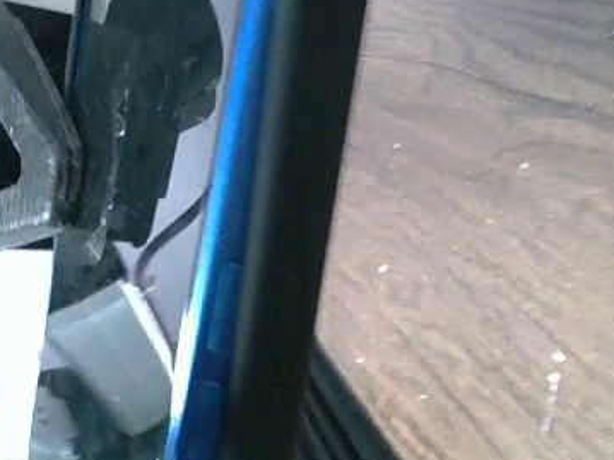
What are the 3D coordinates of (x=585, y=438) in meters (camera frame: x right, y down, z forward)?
(0.101, 0.077, 0.252)

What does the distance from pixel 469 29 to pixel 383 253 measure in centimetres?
13.4

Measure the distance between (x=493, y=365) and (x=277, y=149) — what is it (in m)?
0.26

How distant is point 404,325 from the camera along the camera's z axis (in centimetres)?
36.5

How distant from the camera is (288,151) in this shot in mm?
70

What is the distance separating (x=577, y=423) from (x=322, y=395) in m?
0.19

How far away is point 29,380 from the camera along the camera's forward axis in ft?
1.25

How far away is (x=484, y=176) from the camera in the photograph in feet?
1.13

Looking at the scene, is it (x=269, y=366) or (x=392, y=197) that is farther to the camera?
(x=392, y=197)

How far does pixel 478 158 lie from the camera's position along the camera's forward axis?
35.3 centimetres

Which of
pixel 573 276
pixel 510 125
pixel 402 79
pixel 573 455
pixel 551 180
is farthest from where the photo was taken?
pixel 402 79

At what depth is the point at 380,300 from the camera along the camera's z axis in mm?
394

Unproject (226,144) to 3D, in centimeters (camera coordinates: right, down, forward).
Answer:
(-0.9, -0.9, 7.0)

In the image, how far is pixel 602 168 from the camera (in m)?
0.28

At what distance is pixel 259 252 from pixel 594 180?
245mm

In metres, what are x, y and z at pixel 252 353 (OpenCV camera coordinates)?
(-0.006, 0.014, 0.073)

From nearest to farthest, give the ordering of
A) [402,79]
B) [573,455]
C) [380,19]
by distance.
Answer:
[573,455]
[402,79]
[380,19]

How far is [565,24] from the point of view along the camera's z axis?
1.069ft

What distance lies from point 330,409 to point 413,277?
101mm

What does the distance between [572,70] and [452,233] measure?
0.303 feet

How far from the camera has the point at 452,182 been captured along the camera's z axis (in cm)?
36.5

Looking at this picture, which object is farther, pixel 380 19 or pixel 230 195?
pixel 380 19

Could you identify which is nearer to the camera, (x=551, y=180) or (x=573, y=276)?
(x=573, y=276)
